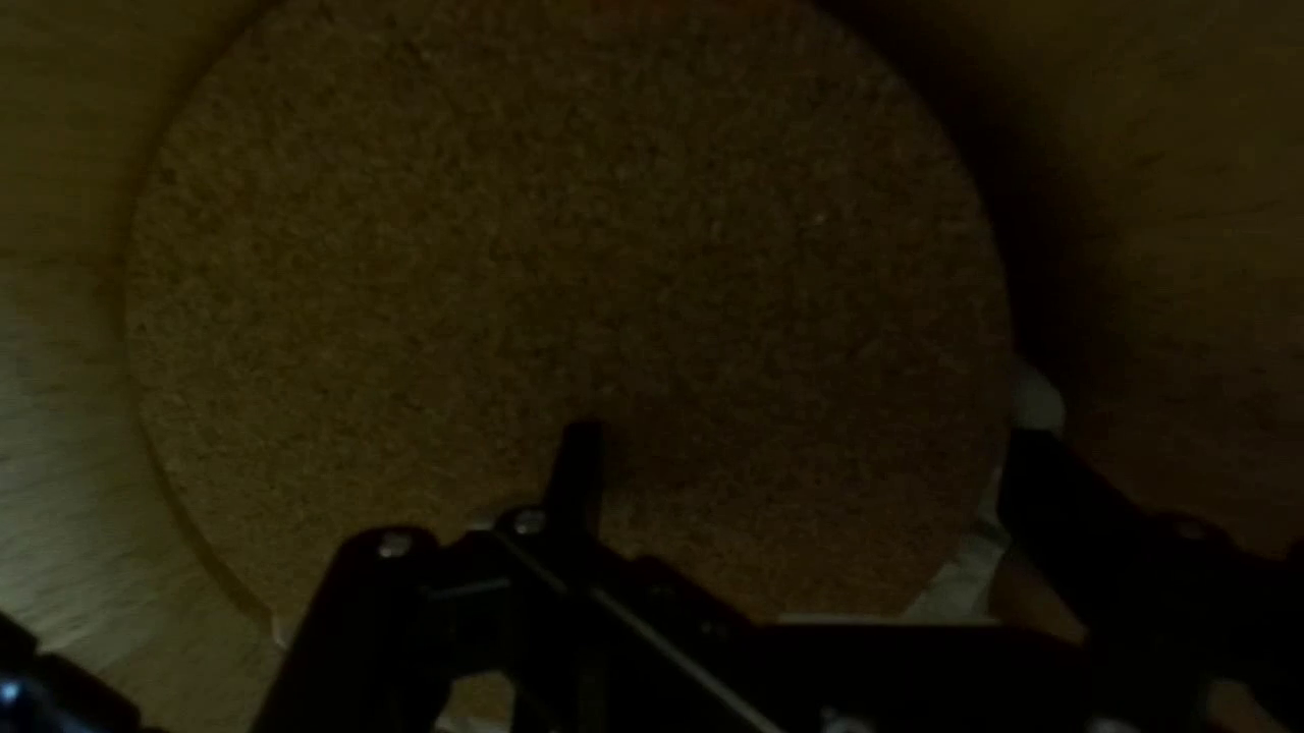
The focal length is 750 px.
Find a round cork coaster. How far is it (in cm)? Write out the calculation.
Location: (571, 256)
Opposite edges: (126, 316), (1004, 298)
Size in the image = sqrt((1004 - 126)^2 + (316 - 298)^2) = 878 px
Real size ≈ 17.9 cm
Depth = focal length * real size / size in the image = 750 * 17.9 / 878 = 15.3 cm
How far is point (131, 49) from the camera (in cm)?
13.3
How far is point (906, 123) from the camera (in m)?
0.14
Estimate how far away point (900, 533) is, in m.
0.16
